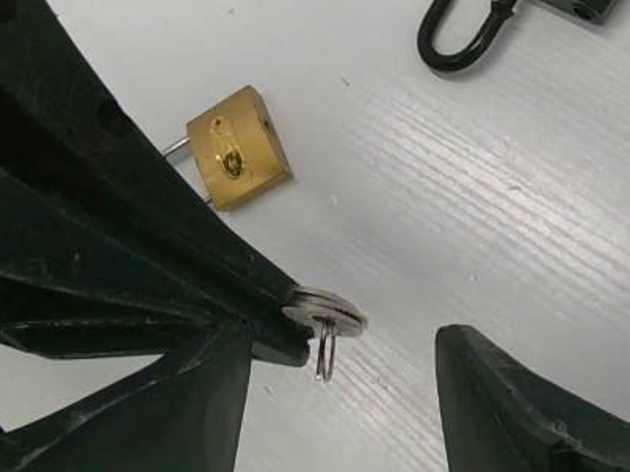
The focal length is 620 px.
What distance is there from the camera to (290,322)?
0.165 metres

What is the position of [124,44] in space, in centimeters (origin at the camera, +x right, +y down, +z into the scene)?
(-12.0, -12.1, 40.1)

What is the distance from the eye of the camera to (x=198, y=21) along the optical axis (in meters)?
0.379

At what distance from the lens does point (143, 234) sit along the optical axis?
0.466 ft

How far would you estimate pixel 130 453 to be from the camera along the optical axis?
0.073 m

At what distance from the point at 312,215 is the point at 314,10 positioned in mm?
116

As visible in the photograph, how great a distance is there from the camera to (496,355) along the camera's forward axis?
0.374 feet

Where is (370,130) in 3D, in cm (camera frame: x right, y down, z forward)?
(2.9, -5.5, 32.2)

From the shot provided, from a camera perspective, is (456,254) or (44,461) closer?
(44,461)

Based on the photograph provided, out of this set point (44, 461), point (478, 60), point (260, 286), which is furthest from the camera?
point (478, 60)

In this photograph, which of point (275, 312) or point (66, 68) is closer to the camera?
point (66, 68)

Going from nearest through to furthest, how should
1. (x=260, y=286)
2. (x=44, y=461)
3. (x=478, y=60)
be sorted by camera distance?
(x=44, y=461), (x=260, y=286), (x=478, y=60)

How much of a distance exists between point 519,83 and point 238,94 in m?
0.149

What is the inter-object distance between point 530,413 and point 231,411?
0.224 ft

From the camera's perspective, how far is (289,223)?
1.099 ft

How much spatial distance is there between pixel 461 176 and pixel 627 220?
0.078 metres

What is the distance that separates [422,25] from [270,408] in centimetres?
21.3

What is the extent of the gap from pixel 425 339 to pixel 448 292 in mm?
26

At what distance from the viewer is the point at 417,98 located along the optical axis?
31.4cm

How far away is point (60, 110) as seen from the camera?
12.5 cm

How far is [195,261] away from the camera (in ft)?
0.488

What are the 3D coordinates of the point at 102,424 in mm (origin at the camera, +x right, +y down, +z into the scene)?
(-28, 25, 82)

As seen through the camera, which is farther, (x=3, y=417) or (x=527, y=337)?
(x=3, y=417)
